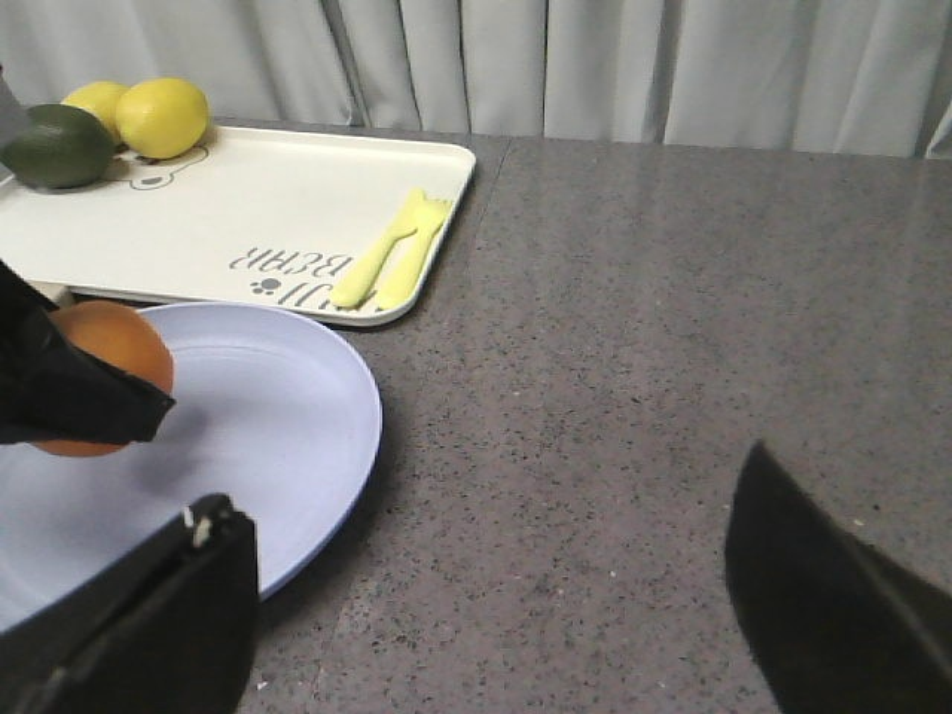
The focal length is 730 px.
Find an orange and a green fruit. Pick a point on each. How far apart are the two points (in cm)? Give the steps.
Orange: pixel (131, 339), depth ≈ 34.3 cm
Green fruit: pixel (58, 148), depth ≈ 58.6 cm
Offset across the image ≈ 22.7 cm
Depth offset = 58.6 − 34.3 = 24.3 cm
Distance = √(offset across the image² + depth offset²) = √(22.7² + 24.3²) = 33.3 cm
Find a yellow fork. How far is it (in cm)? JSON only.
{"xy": [388, 246], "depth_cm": 53.6}
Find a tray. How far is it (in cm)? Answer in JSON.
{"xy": [225, 207], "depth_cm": 59.4}
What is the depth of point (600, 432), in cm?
39.6
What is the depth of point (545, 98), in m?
0.688
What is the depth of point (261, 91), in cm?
73.7
